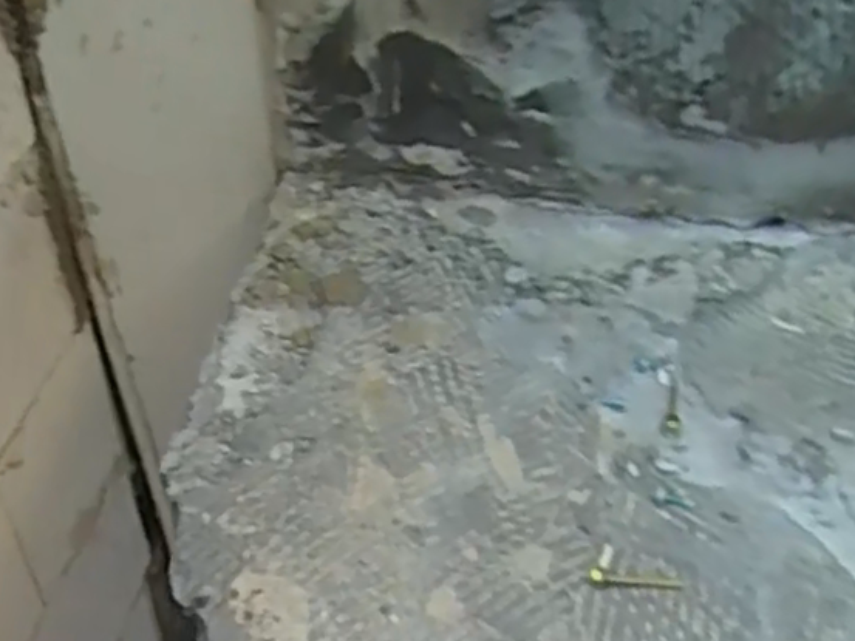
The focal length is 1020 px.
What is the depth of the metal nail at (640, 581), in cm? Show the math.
Opposite edges: (586, 575), (681, 589)
True span ≈ 5.1 cm
Span in the image = √((681 - 586)² + (589 - 575)²) = 96 px
Depth = focal length × true span / span in the image = 1020 × 5.1 / 96 = 54.2 cm
